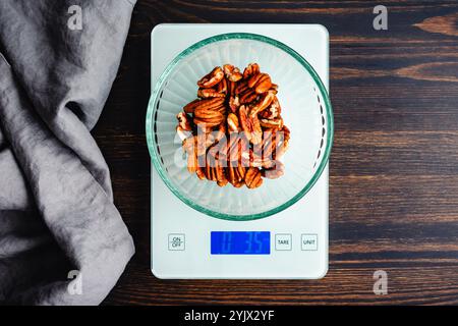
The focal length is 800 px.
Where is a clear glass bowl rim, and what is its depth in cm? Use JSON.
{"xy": [154, 110], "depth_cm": 63.3}
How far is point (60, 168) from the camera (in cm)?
63.4
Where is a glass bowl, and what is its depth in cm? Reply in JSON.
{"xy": [295, 116], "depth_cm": 63.9}
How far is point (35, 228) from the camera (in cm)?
64.8
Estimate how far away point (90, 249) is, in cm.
63.3
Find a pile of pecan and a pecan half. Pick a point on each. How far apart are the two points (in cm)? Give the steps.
Pile of pecan: at (234, 127), depth ≈ 59.7 cm
Pecan half: at (250, 125), depth ≈ 59.9 cm
Difference in the image plane ≈ 1.2 cm
Depth difference = 59.9 - 59.7 = 0.2 cm
Total distance = √(difference in the image plane² + depth difference²) = √(1.2² + 0.2²) = 1.2 cm
